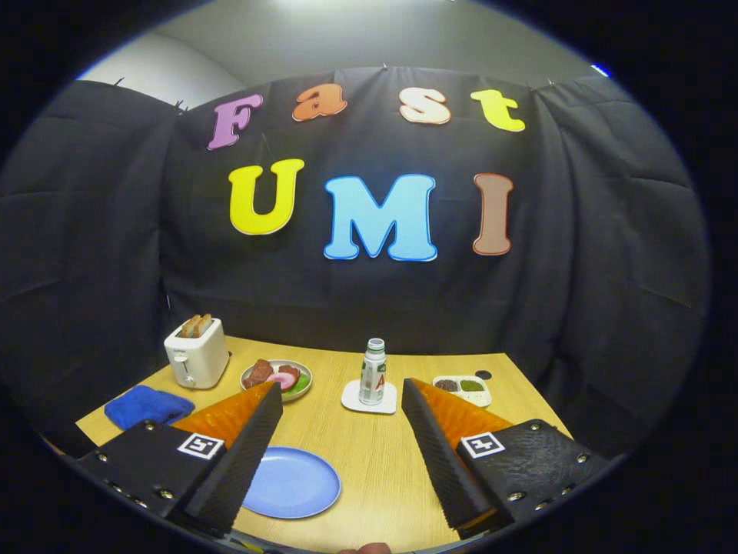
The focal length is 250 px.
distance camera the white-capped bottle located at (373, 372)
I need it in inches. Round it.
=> 20 in
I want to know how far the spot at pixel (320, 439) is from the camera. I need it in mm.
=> 386 mm
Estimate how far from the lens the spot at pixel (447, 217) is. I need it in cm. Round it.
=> 79 cm
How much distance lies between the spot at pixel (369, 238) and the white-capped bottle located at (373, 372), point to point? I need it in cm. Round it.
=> 50 cm
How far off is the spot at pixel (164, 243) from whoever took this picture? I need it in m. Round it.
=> 0.95 m
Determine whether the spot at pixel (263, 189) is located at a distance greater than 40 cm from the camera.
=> yep
